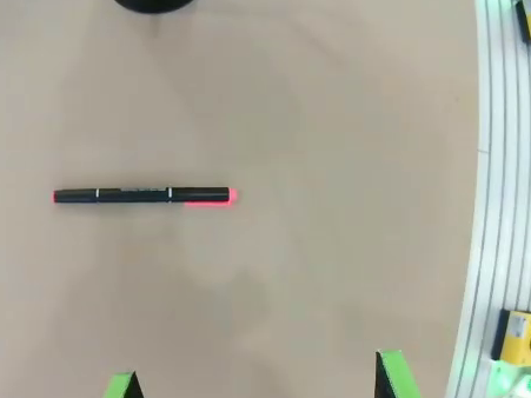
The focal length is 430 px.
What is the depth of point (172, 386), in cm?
32.1
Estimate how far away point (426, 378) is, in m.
0.372
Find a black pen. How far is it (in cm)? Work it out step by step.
Position in the image: (192, 197)
Opposite edges: (53, 196), (236, 196)
Span in the image = 236 - 53 = 183 px
Actual span ~ 13.4 cm
Distance = focal length * actual span / span in the image = 430 * 13.4 / 183 = 31.5 cm
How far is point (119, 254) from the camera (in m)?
0.304
